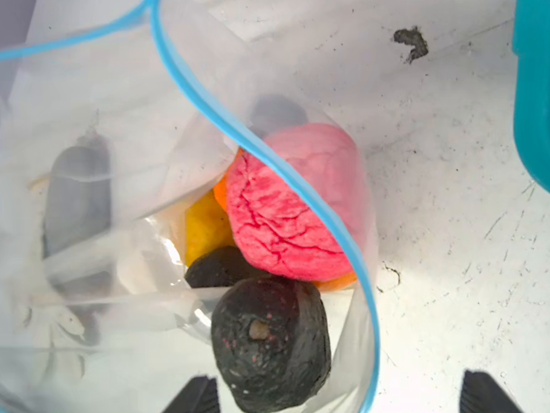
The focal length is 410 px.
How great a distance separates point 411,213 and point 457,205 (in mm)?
33

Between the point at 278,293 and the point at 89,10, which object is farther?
the point at 89,10

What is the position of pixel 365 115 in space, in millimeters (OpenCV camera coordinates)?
(73, -68, 313)

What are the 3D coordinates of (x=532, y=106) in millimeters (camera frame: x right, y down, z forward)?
(114, -41, 162)

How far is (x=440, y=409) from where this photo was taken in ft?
0.911

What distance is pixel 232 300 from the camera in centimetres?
18.0

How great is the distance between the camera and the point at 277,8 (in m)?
0.363

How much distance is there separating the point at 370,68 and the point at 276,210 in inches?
7.77

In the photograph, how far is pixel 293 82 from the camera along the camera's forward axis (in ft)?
1.149

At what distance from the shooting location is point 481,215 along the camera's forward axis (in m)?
0.265

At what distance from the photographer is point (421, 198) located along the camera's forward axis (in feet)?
0.944

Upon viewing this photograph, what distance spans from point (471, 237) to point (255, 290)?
0.558 feet

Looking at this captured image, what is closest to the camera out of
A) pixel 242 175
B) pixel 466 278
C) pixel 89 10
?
pixel 242 175

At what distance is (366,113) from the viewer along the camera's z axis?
1.026ft

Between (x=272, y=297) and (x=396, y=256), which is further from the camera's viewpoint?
(x=396, y=256)

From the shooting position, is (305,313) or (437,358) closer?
(305,313)

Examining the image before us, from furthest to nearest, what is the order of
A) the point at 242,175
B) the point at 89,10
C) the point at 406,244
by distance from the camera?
the point at 89,10 → the point at 406,244 → the point at 242,175

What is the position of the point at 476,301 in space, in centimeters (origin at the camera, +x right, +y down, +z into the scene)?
(13.7, 6.0, 26.6)

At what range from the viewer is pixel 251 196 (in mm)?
168

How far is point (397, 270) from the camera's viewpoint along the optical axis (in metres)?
0.296

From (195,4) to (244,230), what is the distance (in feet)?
1.071

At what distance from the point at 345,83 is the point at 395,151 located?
0.228 feet
